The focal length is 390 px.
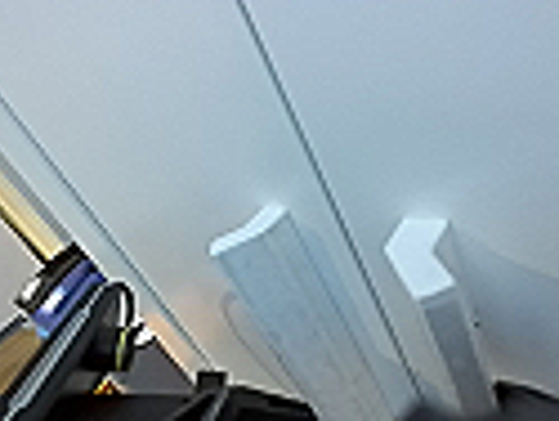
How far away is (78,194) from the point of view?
1.056 ft

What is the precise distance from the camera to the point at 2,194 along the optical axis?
1723 mm

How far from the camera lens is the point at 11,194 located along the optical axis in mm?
1694

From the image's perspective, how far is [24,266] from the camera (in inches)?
71.56

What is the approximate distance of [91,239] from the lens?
387mm

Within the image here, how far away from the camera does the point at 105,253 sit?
15.75 inches

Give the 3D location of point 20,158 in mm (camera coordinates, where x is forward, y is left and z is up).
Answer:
(354, 228, 45)

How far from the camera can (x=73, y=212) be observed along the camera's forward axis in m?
0.36

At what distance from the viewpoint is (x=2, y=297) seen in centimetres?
176.9

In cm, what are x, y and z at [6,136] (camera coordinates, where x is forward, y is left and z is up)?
(33.7, 22.8, 6.2)

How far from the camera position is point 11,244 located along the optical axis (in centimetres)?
178.9
